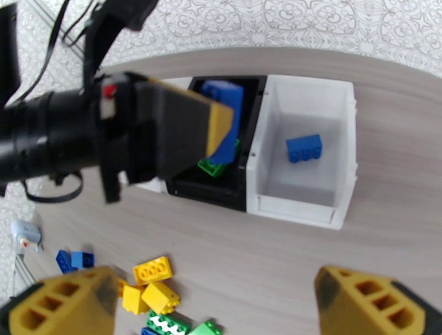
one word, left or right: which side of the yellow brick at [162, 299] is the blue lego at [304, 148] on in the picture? right
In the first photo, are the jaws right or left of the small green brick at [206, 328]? right
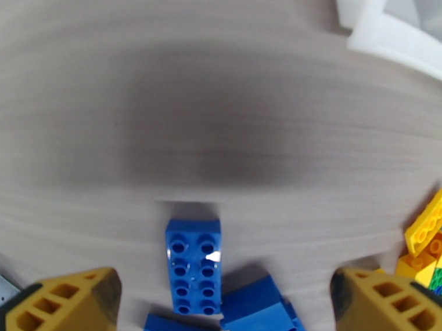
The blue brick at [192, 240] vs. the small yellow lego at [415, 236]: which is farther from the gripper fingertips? the small yellow lego
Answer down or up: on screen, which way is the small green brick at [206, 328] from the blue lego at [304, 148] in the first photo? down
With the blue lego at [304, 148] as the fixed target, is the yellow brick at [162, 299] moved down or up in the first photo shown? up
